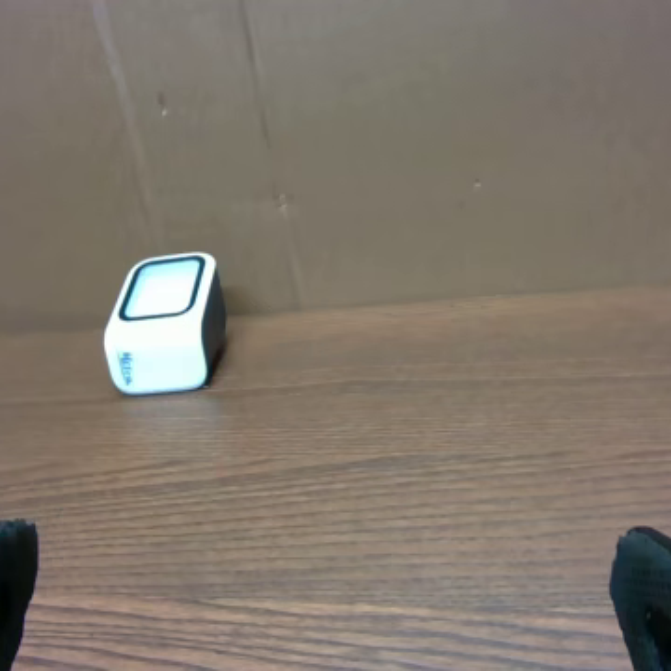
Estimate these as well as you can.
the white barcode scanner at (x=164, y=334) less than 11 inches from the end effector fingertips
Nope
